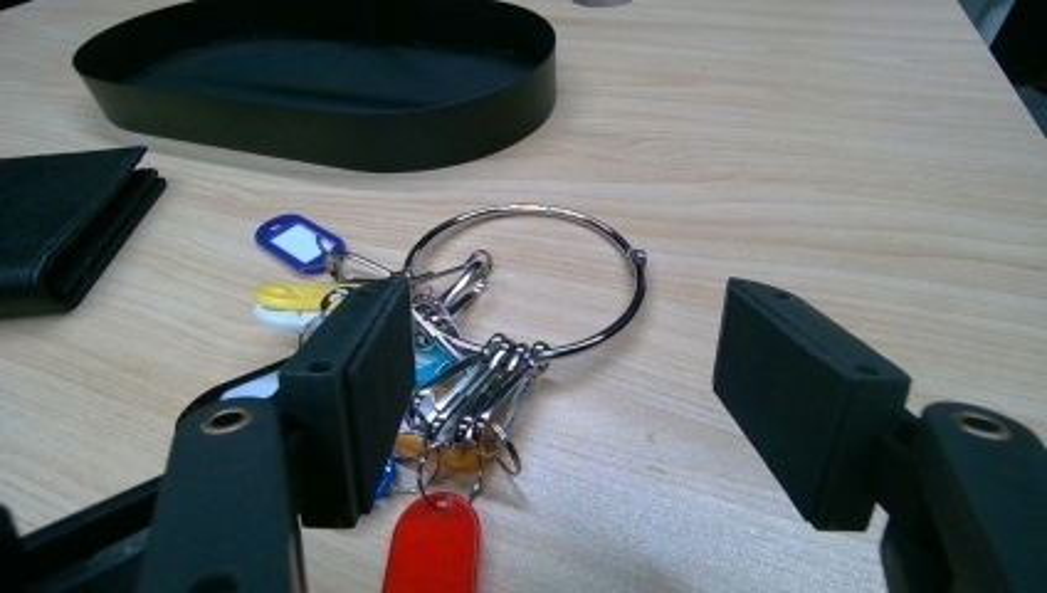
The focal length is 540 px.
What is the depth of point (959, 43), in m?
0.326
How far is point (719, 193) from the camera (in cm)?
22.7
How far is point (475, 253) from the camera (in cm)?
19.3
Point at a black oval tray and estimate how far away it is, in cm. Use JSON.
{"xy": [371, 85], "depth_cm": 32.3}
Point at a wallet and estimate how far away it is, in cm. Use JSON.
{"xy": [77, 196], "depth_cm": 22.0}
